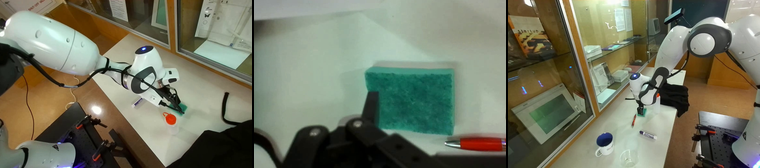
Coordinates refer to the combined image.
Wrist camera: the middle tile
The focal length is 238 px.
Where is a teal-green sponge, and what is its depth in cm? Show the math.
Pixel: (419, 102)
Endpoints: (408, 130), (410, 68)
Apparent span = √((410 − 408)² + (130 − 68)²) = 62 px
Physical span ≈ 6.0 cm
Depth = focal length × physical span ÷ apparent span = 238 × 6.0 ÷ 62 = 23.0 cm
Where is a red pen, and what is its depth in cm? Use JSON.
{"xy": [481, 144], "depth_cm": 22.1}
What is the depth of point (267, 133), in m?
0.30
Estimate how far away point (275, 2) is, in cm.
10.0
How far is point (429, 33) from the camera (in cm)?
21.6
